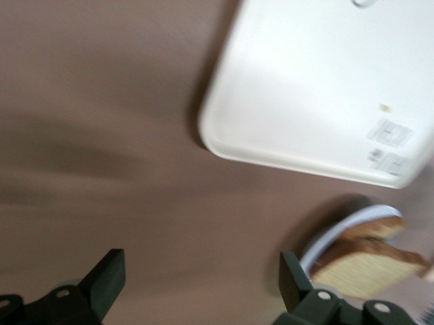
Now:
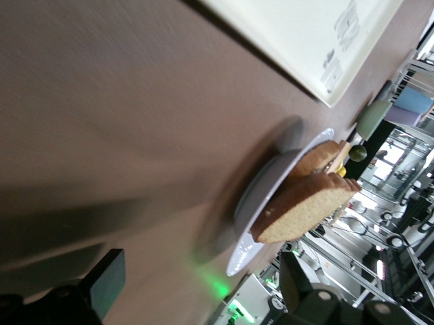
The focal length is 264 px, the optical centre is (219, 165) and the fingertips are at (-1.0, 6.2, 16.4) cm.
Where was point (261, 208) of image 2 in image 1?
[310, 259]
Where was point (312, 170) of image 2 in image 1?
[357, 238]
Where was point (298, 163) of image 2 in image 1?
[346, 231]
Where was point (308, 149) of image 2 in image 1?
[358, 220]
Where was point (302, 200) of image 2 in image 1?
[342, 258]
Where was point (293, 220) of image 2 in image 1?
[344, 275]
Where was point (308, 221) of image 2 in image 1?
[364, 280]
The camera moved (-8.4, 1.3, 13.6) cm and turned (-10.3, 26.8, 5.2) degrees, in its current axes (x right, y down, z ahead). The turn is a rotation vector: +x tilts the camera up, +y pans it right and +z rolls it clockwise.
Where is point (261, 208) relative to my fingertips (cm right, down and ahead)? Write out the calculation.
Match in image 1: (310, 259)
Lens distortion: small
Without the rotation = (310, 259) rotated by (10.3, -26.8, -5.2) degrees = (187, 202)
Parallax in x = 187 - 261 = -74 px
Pixels from centre = 187 - 219 = -32 px
Depth = (focal length · move right - pixels from centre · move ahead) / parallax = (264 · (-8.4) - (-32) · 13.6) / (-74) = (-2217.6 - (-435.2)) / (-74) = -1782.4 / (-74) = 24.1 cm
Right of the camera = (x - centre x) · depth / focal length = (261 - 219) · 24.1 / 264 = 3.8 cm
Down from the camera = (y - centre y) · depth / focal length = (208 - 165) · 24.1 / 264 = 3.9 cm
Offset = (right, down, depth) - fingertips = (3.8, 3.9, 24.1) - (-1.0, 6.2, 16.4) = (4.8, -2.3, 7.7) cm
Between the fingers? no
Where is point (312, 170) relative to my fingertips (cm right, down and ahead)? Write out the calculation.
Match in image 1: (357, 238)
Lens distortion: small
Without the rotation = (357, 238) rotated by (10.3, -26.8, -5.2) degrees = (224, 177)
Parallax in x = 224 - 312 = -88 px
Pixels from centre = 224 - 219 = 5 px
Depth = (focal length · move right - pixels from centre · move ahead) / parallax = (264 · (-8.4) - 5 · 13.6) / (-88) = (-2217.6 - 68) / (-88) = -2285.6 / (-88) = 26.0 cm
Right of the camera = (x - centre x) · depth / focal length = (312 - 219) · 26.0 / 264 = 9.2 cm
Down from the camera = (y - centre y) · depth / focal length = (170 - 165) · 26.0 / 264 = 0.5 cm
Offset = (right, down, depth) - fingertips = (9.2, 0.5, 26.0) - (-1.0, 6.2, 16.4) = (10.2, -5.7, 9.6) cm
Between the fingers? no
